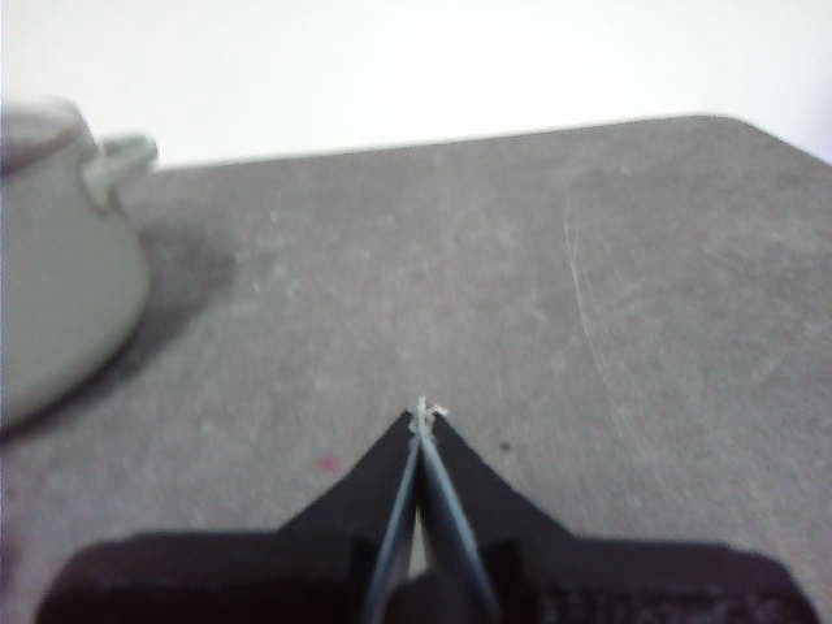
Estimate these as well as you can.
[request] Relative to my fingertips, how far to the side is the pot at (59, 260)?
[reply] left: 19.6 centimetres
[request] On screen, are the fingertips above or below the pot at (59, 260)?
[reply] below
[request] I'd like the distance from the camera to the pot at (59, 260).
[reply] 31.5 centimetres
